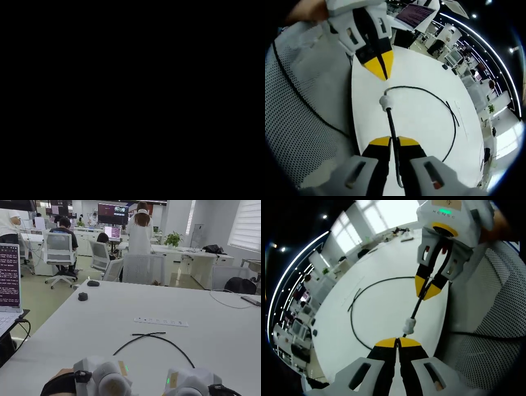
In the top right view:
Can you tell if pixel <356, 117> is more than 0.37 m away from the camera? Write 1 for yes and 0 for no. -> 0
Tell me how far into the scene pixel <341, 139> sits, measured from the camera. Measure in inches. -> It's roughly 6.0 in from the lens.
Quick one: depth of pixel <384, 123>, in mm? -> 233 mm or so.
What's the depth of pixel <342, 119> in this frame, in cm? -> 18.2 cm.
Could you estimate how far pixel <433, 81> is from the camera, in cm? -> Roughly 45.8 cm.
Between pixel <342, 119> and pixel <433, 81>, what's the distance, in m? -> ~0.475 m
